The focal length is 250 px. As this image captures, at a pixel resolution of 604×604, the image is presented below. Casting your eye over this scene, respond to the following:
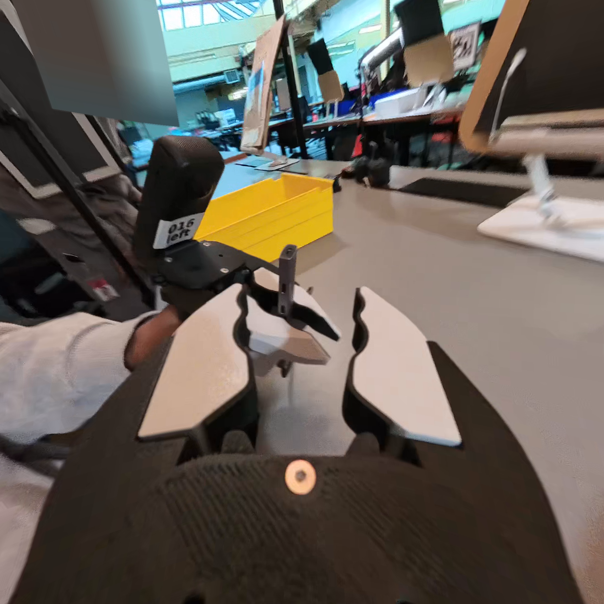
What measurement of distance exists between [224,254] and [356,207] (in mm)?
495

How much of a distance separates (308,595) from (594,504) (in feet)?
0.76

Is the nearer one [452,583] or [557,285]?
[452,583]

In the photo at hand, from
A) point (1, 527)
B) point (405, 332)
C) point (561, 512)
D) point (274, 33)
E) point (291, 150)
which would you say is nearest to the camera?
point (405, 332)

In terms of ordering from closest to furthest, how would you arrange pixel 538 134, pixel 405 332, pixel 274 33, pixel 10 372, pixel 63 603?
pixel 63 603 < pixel 405 332 < pixel 10 372 < pixel 538 134 < pixel 274 33

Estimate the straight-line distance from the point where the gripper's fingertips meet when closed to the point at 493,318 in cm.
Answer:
25.6

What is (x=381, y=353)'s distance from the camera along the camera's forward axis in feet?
0.28

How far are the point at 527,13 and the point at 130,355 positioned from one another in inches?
23.34

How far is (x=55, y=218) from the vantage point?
81.1cm

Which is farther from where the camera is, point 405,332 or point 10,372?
point 10,372

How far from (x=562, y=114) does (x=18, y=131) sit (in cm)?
93.2

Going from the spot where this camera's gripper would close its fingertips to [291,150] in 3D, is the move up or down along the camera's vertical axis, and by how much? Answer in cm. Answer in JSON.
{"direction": "up", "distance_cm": 252.1}

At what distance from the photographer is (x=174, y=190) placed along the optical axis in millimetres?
159

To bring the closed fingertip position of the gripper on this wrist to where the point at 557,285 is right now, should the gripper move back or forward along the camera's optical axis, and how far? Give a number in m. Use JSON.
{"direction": "forward", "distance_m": 0.155}

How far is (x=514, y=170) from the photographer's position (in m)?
1.97

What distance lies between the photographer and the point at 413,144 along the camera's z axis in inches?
111.52

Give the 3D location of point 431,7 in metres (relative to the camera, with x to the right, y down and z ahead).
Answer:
(0.696, -1.590, 1.366)

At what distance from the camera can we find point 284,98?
3.59 meters

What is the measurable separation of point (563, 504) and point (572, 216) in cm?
41.3

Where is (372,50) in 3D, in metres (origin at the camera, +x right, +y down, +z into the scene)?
(0.493, -1.755, 1.770)

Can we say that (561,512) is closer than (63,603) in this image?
No

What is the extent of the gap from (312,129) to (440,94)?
4.510 ft

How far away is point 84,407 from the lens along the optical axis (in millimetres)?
252

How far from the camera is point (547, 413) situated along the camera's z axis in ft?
0.66

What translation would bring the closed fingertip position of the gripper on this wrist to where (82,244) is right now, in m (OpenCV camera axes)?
(-0.768, -0.193, 0.742)

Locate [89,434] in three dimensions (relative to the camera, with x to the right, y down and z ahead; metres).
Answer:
(-0.051, 0.032, 0.061)

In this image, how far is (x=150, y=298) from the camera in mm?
822
